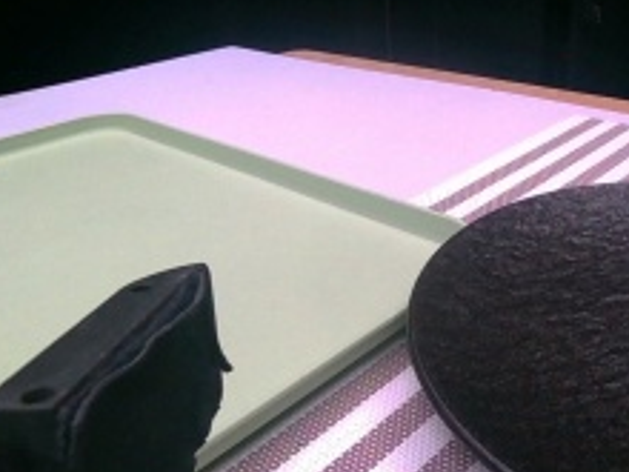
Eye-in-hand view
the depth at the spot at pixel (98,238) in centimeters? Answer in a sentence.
I'd say 34.3 centimetres.
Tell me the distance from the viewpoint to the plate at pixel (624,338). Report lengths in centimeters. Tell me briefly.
19.9 centimetres, roughly.
